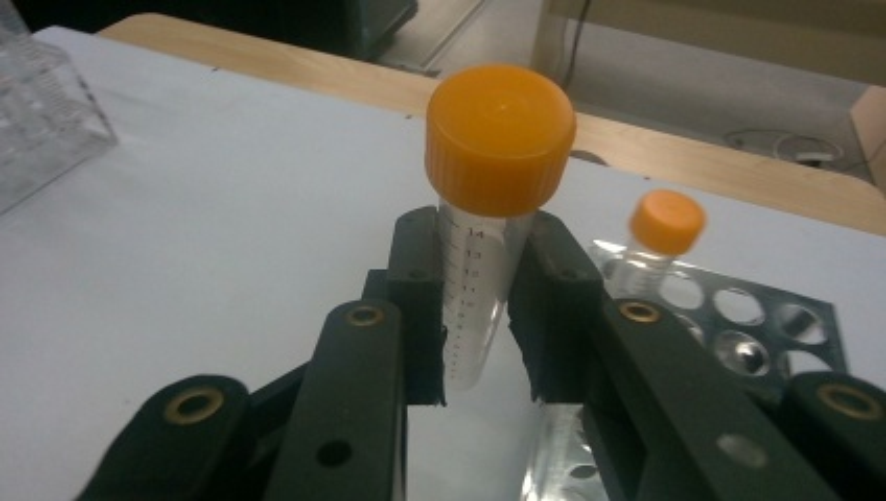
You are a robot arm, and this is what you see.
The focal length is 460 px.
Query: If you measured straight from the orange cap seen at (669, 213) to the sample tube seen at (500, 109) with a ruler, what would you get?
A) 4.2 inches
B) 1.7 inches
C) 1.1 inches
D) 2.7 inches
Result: A)
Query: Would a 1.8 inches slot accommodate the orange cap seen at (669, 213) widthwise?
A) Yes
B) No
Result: A)
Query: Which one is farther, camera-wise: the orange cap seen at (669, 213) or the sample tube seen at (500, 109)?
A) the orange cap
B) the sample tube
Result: A)
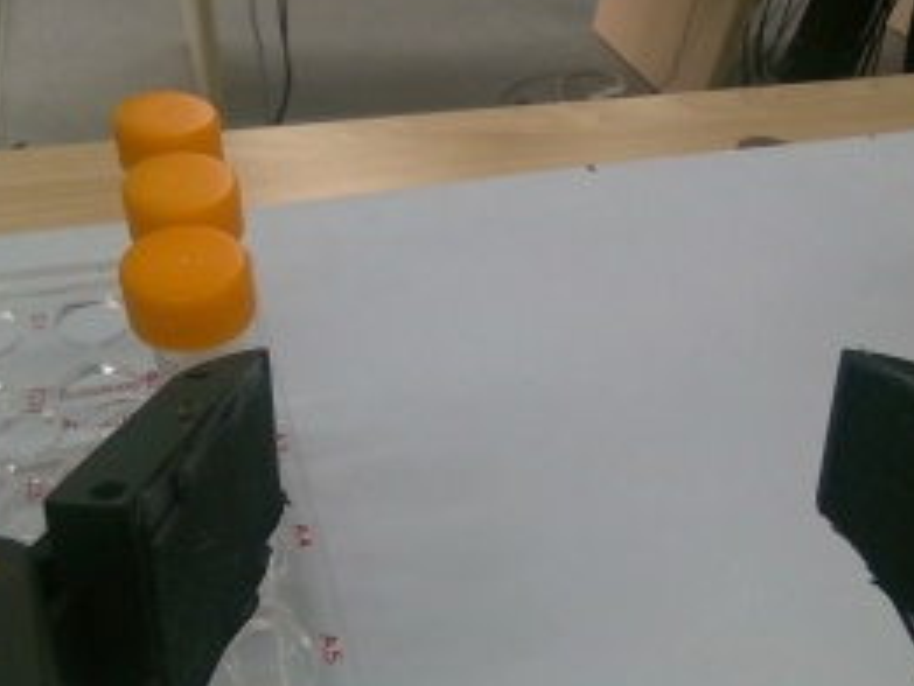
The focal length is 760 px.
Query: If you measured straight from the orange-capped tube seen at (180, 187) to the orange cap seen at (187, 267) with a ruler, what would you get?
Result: 0.9 inches
